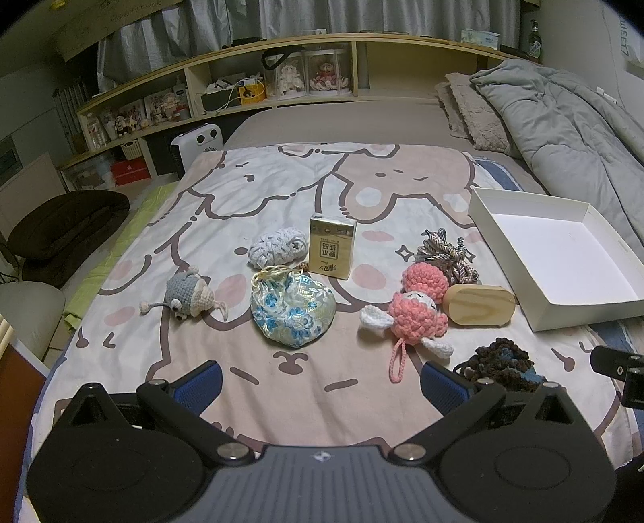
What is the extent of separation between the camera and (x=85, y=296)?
1.853 ft

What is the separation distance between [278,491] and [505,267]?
412 millimetres

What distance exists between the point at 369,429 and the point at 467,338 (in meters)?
0.15

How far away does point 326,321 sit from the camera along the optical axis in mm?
322

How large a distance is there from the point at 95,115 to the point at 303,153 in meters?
1.34

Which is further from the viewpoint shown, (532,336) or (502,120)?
(502,120)

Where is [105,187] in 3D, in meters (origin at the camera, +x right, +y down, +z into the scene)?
(-1.243, -0.612, 1.310)

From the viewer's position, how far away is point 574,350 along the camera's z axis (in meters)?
0.27

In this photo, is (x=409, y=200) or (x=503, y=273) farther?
(x=409, y=200)

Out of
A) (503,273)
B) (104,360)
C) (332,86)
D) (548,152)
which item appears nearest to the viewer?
(104,360)

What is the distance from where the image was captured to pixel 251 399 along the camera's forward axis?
26.7 cm

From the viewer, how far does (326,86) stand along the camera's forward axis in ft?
3.44

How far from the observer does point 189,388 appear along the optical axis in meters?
0.10

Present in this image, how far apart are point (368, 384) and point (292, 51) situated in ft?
4.14

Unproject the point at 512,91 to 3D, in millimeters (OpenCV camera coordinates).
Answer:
(576, -617, 616)

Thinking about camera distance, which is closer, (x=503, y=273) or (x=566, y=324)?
(x=566, y=324)

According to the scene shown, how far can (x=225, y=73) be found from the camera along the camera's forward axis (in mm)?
1115

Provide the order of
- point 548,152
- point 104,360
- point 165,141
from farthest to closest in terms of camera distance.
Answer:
1. point 165,141
2. point 548,152
3. point 104,360

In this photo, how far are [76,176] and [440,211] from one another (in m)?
1.90

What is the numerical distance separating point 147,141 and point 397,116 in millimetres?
1164

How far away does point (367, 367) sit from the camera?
292 mm

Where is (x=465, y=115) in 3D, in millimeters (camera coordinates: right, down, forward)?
(460, -577, 761)

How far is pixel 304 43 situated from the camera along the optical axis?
85.5cm
